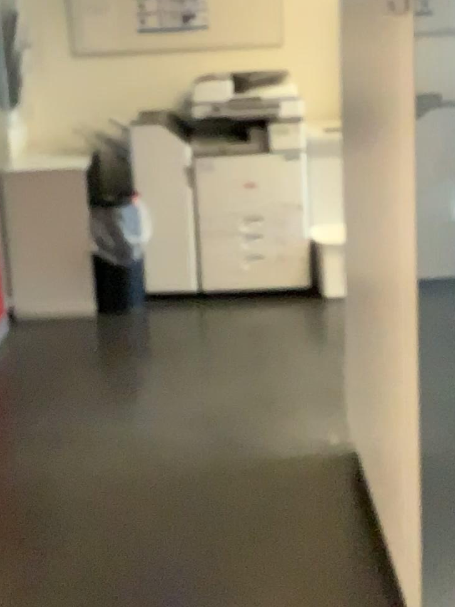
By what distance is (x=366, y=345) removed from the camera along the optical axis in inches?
113

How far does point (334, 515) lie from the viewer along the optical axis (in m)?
3.13

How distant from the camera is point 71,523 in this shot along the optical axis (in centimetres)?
311

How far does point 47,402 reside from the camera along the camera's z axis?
4.06 m

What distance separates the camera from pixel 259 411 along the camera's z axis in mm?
3892

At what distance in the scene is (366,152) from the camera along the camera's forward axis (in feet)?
8.87
